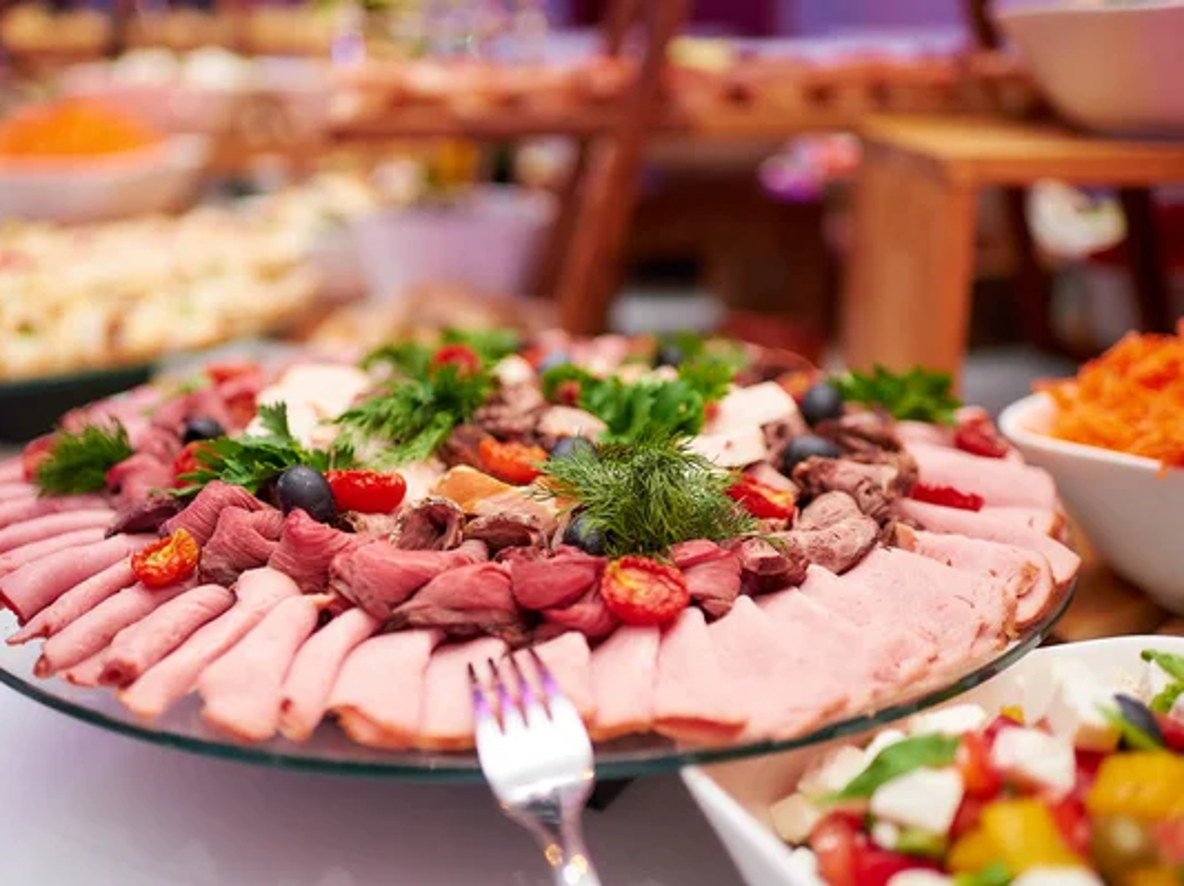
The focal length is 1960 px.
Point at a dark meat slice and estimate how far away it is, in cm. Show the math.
Position in the image: (467, 605)
Endpoints: (400, 605), (516, 605)
Size in pixels = 516 - 400 = 116 px
Actual size ≈ 4.2 cm
Distance from the camera = focal length * actual size / size in pixels = 1960 * 4.2 / 116 = 71.0 cm
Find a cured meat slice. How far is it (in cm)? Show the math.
Position in the image: (207, 645)
Endpoints: (129, 711), (285, 576)
Size in pixels = sqrt((285 - 129)^2 + (711 - 576)^2) = 206 px
Actual size ≈ 7.4 cm
Distance from the camera = focal length * actual size / size in pixels = 1960 * 7.4 / 206 = 70.4 cm
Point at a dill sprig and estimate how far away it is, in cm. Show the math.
Position in the image: (647, 494)
Endpoints: (543, 469), (756, 522)
Size in pixels = sqrt((756 - 543)^2 + (522 - 469)^2) = 219 px
Actual size ≈ 8.7 cm
Distance from the camera = focal length * actual size / size in pixels = 1960 * 8.7 / 219 = 77.9 cm
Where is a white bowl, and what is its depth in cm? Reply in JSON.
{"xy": [89, 183], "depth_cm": 163.3}
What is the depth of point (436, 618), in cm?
71.6
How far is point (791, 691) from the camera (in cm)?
67.1
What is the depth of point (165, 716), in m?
0.685
